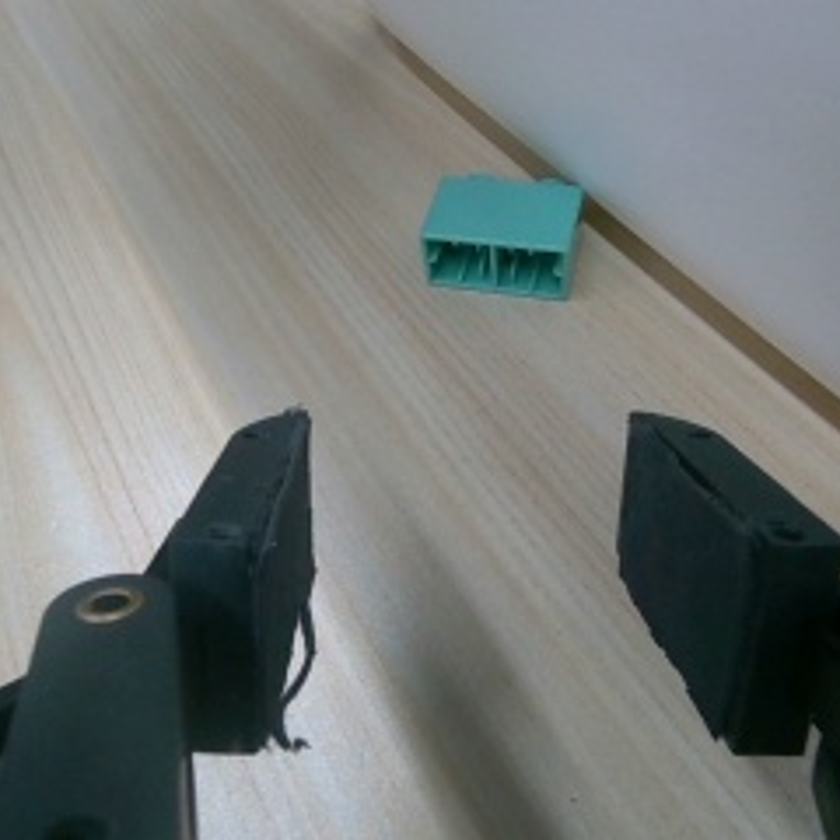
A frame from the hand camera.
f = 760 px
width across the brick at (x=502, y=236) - 0.031 m
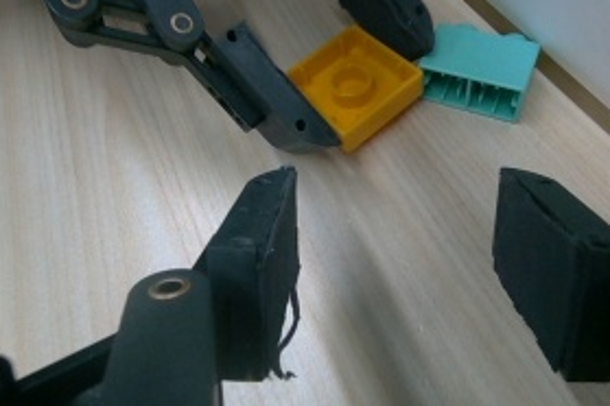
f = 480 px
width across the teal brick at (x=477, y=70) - 0.031 m
